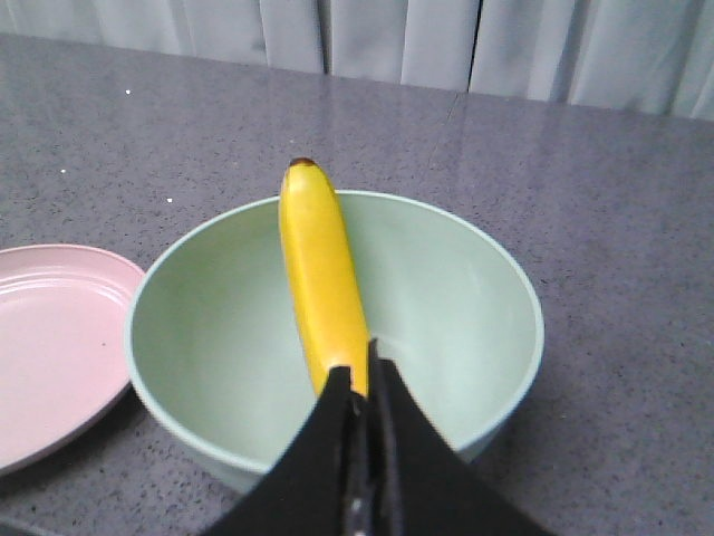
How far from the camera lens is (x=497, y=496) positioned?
69mm

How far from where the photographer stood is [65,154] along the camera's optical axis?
583mm

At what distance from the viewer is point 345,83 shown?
74.7 centimetres

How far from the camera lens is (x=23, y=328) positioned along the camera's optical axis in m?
0.380

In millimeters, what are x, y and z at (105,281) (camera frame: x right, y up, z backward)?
(-182, -20, -405)

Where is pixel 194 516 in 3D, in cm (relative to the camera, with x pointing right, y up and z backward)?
(-8.1, -13.3, -28.1)

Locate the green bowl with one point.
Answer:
(446, 290)

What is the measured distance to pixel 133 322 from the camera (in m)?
0.257

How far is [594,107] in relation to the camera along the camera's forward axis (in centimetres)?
68.7

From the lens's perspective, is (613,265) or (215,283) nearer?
(215,283)

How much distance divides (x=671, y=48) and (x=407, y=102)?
0.989 feet

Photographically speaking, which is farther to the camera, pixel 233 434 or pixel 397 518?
pixel 233 434

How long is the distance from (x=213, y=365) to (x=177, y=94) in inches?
19.76

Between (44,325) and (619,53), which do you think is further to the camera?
(619,53)

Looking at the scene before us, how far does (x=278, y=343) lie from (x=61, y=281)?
0.183 m

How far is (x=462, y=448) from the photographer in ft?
0.670

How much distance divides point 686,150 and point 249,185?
18.54 inches

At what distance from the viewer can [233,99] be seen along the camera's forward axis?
2.296ft
